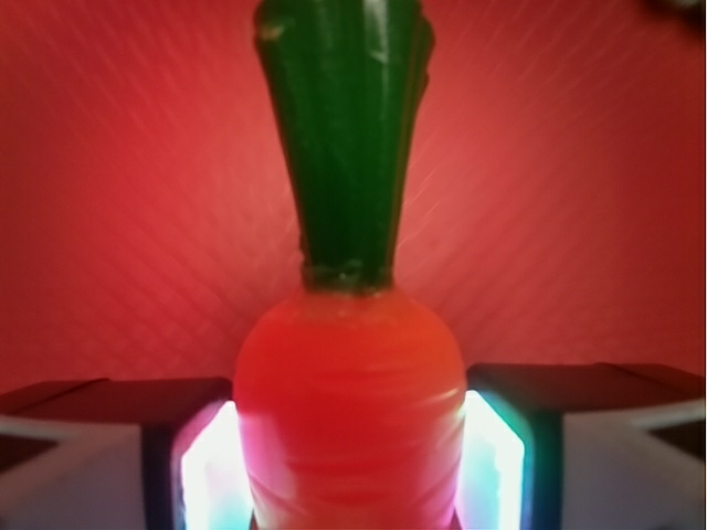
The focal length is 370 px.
Along the camera's viewing axis, point x=161, y=184 is five inches out.
Measured from the camera, point x=171, y=235 is five inches away.
Point x=114, y=61 and point x=161, y=184 are two inches apart.
The camera sees point x=76, y=231 at a depth of five inches.
